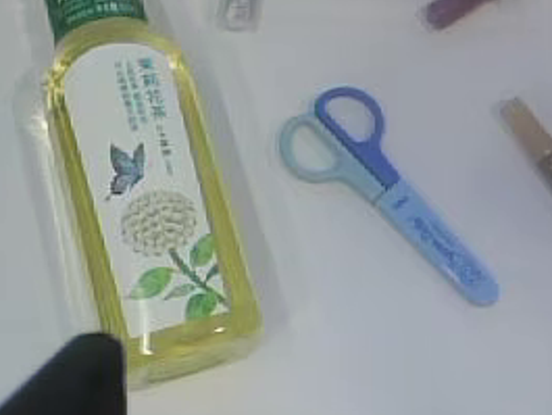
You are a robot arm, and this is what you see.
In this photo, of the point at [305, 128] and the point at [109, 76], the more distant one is the point at [305, 128].
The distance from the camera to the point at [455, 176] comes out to 18.7 in.
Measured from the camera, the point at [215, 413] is 17.0 in away.
